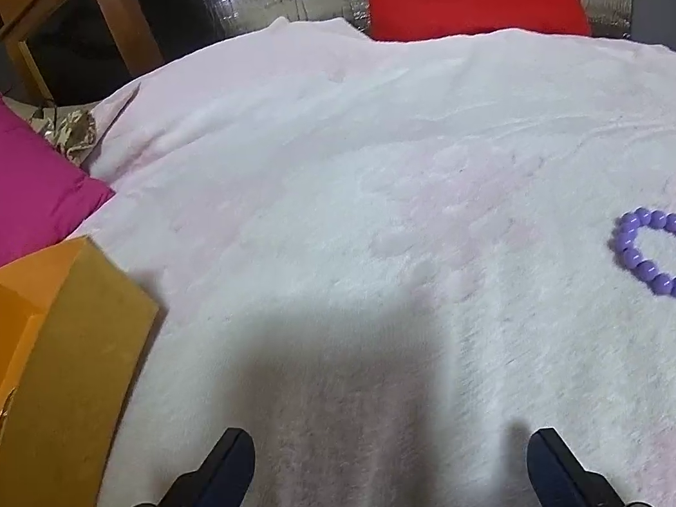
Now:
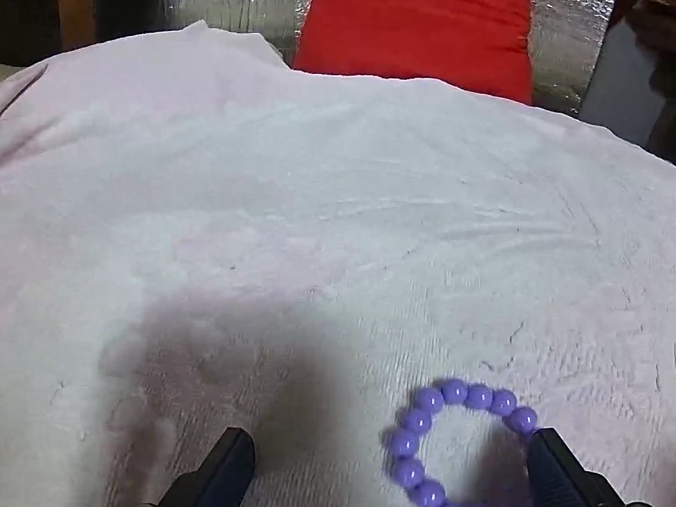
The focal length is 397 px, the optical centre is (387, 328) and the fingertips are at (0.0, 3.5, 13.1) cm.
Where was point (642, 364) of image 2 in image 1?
out of view
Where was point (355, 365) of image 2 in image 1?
[577, 213]
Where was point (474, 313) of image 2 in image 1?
[636, 178]
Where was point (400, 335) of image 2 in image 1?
[598, 194]
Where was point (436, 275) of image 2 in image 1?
[604, 159]
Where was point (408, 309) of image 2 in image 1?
[595, 178]
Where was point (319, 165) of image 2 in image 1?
[471, 102]
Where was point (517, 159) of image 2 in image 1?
[611, 80]
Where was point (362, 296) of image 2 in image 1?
[562, 175]
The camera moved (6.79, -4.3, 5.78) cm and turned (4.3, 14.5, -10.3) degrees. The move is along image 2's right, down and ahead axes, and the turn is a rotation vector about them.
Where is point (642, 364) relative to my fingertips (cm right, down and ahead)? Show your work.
Match in image 1: out of view, so can't triangulate
Depth ~ 16.0 cm
Right of the camera ~ 12.1 cm
Down from the camera ~ 1.7 cm
Offset = (right, down, depth) - fingertips = (12.1, 1.7, 16.0) - (0.0, 3.5, 13.1) = (12.1, -1.8, 2.9) cm
Is that point where the fingertips would close? no
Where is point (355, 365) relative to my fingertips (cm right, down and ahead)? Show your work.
Match in image 1: (577, 213)
Lens distortion: too large to triangulate
Depth ~ 14.1 cm
Right of the camera = (x - centre x) * depth / focal length = (355 - 387) * 14.1 / 397 = -1.1 cm
Down from the camera = (y - centre y) * depth / focal length = (365 - 328) * 14.1 / 397 = 1.3 cm
Offset = (right, down, depth) - fingertips = (-1.1, 1.3, 14.1) - (0.0, 3.5, 13.1) = (-1.1, -2.2, 1.0) cm
Is that point where the fingertips would close? no
